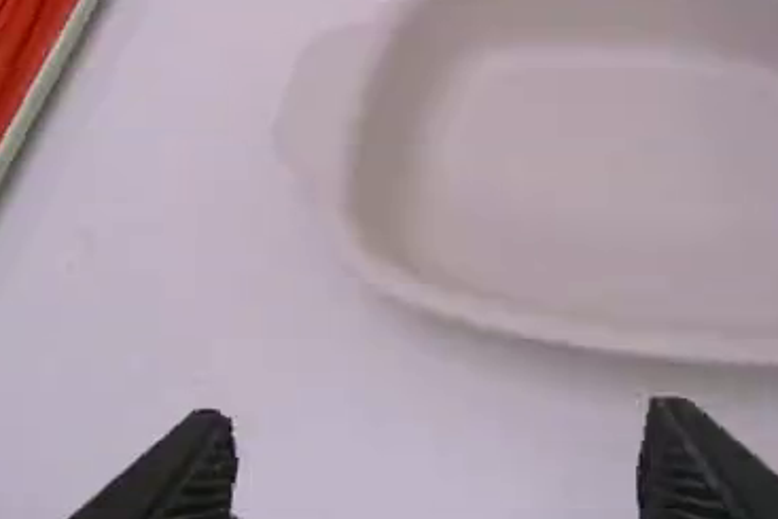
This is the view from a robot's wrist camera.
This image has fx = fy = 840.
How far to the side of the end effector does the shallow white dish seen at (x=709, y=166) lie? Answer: Right by 3.8 in.
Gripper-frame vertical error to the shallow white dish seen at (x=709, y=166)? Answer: Down by 2.5 in.
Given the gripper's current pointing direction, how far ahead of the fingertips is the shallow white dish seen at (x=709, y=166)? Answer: 7.6 in.
